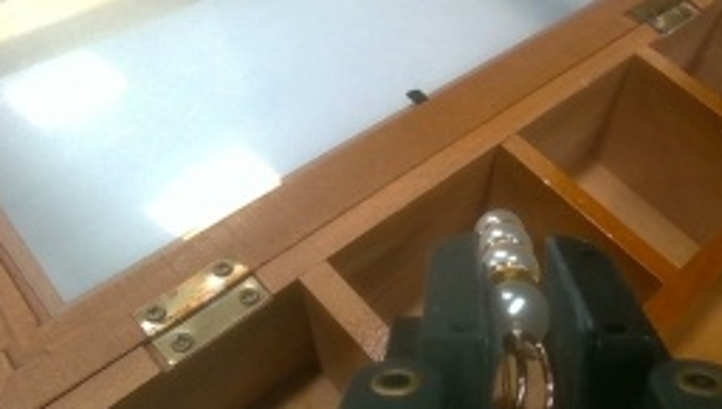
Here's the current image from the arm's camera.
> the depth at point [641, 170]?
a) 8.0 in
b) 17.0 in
a
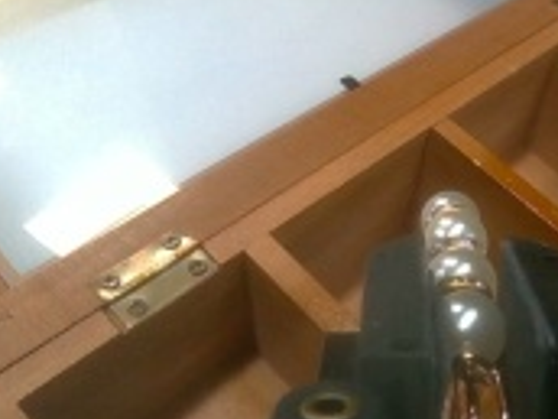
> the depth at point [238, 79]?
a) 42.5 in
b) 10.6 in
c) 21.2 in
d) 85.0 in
b
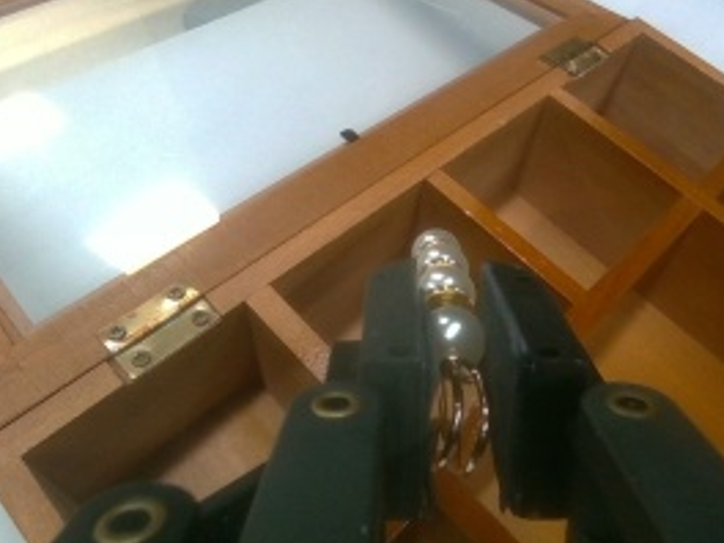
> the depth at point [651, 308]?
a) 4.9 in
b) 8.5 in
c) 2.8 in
b
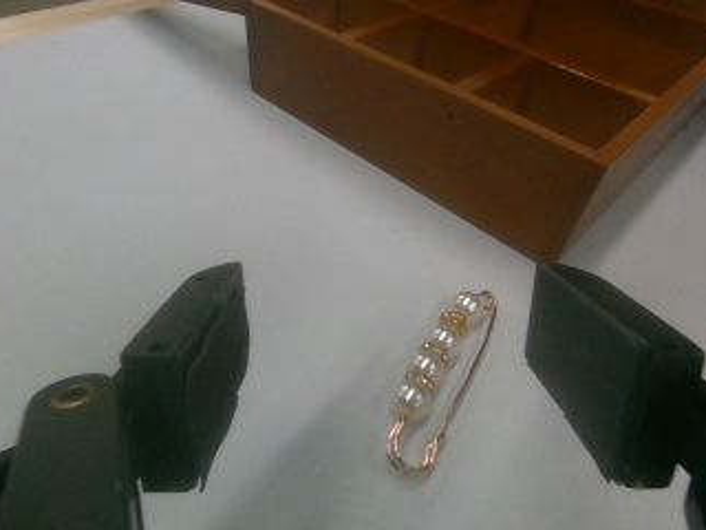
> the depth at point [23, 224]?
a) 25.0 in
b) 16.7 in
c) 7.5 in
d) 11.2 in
c
